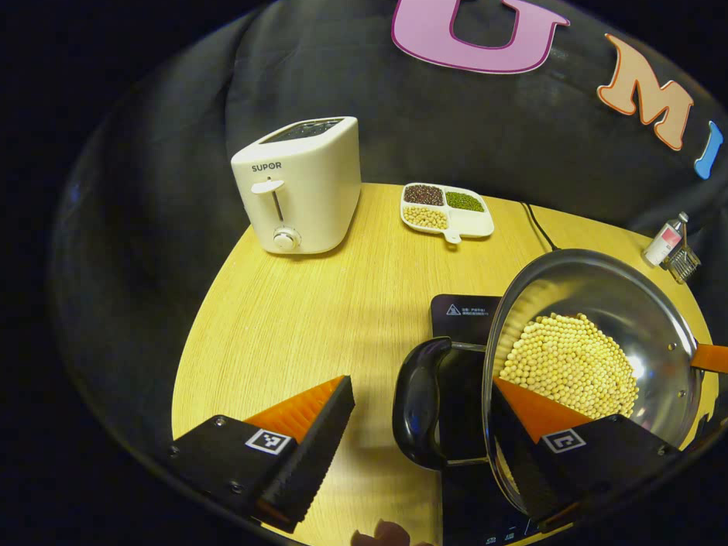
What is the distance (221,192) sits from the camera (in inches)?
15.91

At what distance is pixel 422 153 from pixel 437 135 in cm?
4.9

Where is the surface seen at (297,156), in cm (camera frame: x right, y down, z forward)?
(-6.8, -12.1, 20.3)

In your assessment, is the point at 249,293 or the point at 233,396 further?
the point at 249,293

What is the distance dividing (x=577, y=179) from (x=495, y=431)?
54.7 cm

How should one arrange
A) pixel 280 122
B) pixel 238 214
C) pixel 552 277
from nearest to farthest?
1. pixel 552 277
2. pixel 280 122
3. pixel 238 214

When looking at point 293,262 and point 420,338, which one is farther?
point 293,262

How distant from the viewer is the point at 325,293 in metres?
0.28

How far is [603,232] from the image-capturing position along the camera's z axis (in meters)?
0.37

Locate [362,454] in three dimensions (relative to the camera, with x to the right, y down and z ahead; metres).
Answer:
(-0.013, 0.172, 0.157)

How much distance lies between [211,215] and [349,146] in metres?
0.32

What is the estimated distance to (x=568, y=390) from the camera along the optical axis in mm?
123

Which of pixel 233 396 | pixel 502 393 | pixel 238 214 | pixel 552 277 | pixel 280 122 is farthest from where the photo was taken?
pixel 238 214

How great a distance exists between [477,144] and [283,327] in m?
0.43

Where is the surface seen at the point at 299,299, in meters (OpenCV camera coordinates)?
(-0.074, 0.033, 0.272)

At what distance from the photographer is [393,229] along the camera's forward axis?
35.1cm

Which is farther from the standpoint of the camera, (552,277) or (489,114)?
(489,114)

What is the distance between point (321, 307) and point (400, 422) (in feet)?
0.58

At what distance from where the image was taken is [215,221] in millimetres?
428

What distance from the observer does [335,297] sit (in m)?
0.27

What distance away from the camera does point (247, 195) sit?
242 mm

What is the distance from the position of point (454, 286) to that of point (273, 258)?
23.7 cm

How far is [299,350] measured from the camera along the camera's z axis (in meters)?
0.23
